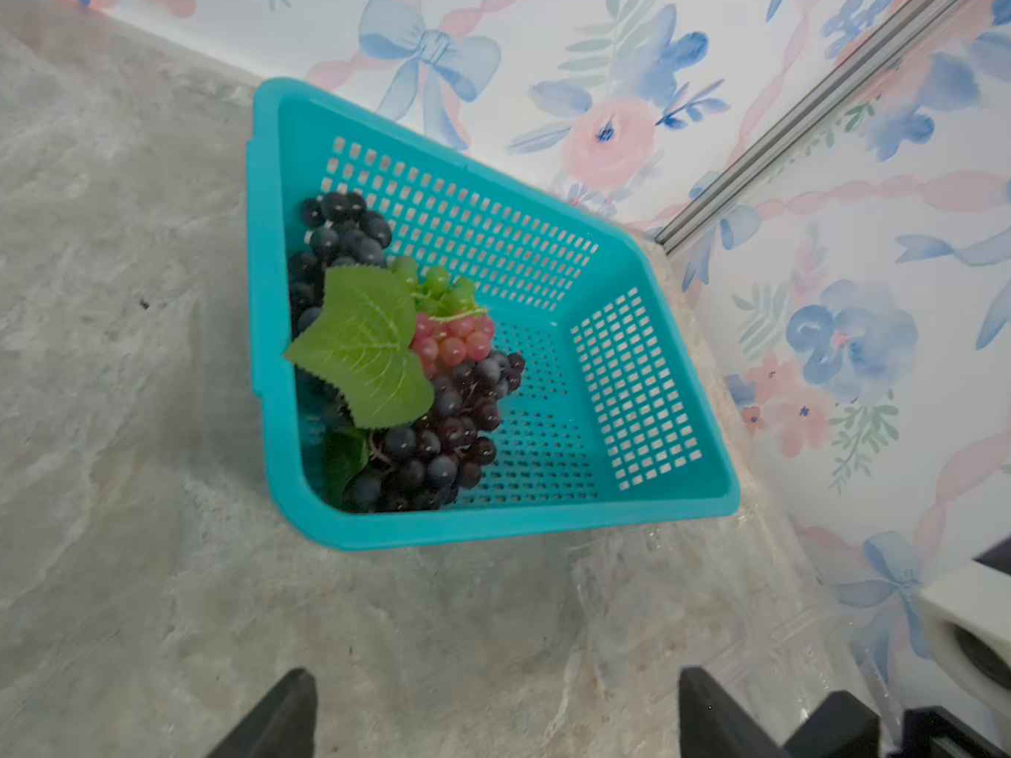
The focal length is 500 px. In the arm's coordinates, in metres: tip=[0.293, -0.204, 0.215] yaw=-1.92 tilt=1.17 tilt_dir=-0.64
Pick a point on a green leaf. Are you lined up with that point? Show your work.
Green leaf: at (365, 347)
Where the gripper would land if lowered straight down: (256, 742)
Gap right in the image: about -0.014 m (measured in the arm's xy plane; from this camera angle, the point appears right of the landing spot)
Gap up in the image: about 0.143 m
Image right, in the arm's axes = (cos(yaw), sin(yaw)) = (cos(-1.92), sin(-1.92)) = (-0.342, -0.940)
Image up, in the arm's axes = (-sin(yaw), cos(yaw)) = (0.940, -0.342)
Move = gap right * image right + gap up * image up = -0.014 * (-0.342, -0.940) + 0.143 * (0.940, -0.342) = (0.139, -0.036) m
Goal = tip + move = (0.293, -0.204) + (0.139, -0.036) = (0.432, -0.240) m
Distance to move = sqrt(0.139^2 + (-0.036)^2) = 0.144 m
Lined up (within 0.02 m)? 0.144 >= 0.02, so no
